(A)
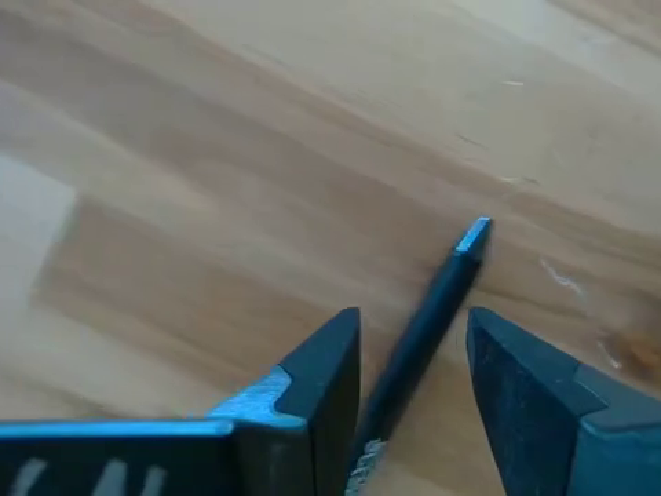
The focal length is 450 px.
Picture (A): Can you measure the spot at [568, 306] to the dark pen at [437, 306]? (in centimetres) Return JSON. {"value_cm": 3.8}
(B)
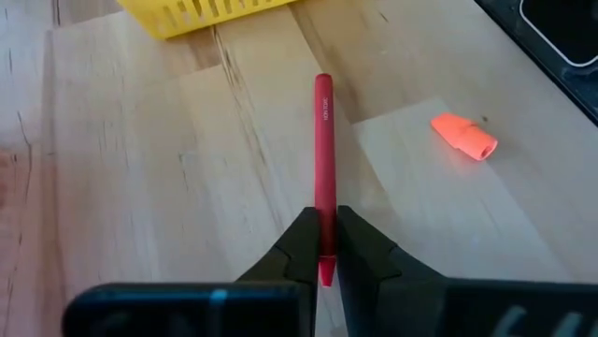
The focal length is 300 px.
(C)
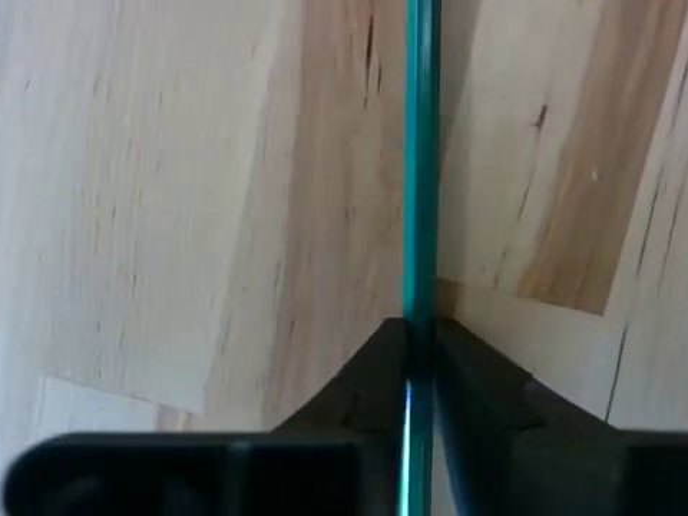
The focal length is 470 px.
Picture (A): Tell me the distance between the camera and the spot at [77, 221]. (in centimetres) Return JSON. {"value_cm": 12.7}
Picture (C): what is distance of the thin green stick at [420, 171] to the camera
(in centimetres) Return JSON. {"value_cm": 9.6}
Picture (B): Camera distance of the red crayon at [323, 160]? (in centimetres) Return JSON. {"value_cm": 10.0}
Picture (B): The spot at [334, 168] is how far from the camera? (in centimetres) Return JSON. {"value_cm": 10.0}
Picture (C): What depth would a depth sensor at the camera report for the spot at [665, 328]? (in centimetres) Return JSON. {"value_cm": 9.4}
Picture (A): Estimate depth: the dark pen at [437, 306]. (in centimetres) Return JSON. {"value_cm": 11.1}
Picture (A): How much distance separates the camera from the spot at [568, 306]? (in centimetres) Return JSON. {"value_cm": 11.6}
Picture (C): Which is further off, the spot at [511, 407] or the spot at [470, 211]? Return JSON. {"value": "spot at [470, 211]"}
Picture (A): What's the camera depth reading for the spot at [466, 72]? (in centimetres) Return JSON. {"value_cm": 11.7}
